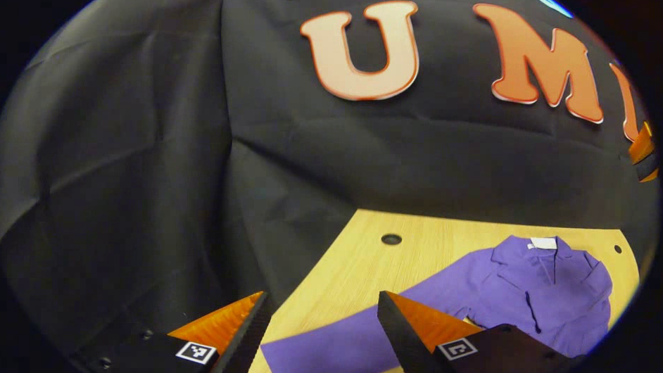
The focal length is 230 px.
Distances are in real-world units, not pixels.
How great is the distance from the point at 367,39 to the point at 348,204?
1.941 ft

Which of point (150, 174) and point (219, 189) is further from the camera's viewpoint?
point (219, 189)

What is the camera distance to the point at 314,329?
30.9 cm

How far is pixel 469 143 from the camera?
482 millimetres

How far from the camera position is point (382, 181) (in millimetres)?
660

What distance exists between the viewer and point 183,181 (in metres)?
0.584

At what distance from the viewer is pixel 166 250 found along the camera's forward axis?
0.518 metres

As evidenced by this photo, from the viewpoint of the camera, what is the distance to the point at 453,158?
0.522 m

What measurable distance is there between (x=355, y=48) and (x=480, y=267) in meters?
0.683

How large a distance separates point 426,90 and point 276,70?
18.37 inches

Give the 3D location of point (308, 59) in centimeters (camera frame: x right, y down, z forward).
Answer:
(-6.2, -42.9, 56.7)

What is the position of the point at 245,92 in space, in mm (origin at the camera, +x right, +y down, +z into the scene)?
(-303, -391, 710)

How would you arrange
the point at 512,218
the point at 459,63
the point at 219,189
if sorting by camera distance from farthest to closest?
the point at 219,189, the point at 512,218, the point at 459,63

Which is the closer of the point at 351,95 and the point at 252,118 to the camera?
the point at 351,95

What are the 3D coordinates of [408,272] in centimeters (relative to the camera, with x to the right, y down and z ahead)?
(17.0, 21.0, 43.7)

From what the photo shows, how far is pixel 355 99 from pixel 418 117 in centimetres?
17.5

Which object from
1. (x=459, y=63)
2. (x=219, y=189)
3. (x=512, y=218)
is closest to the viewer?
(x=459, y=63)

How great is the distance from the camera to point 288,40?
55.8 cm

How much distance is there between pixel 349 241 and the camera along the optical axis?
1.907ft

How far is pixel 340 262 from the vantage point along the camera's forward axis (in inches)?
19.60

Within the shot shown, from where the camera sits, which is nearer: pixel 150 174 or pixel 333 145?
pixel 150 174

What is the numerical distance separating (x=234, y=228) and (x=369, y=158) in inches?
22.15

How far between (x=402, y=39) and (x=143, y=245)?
0.919 m
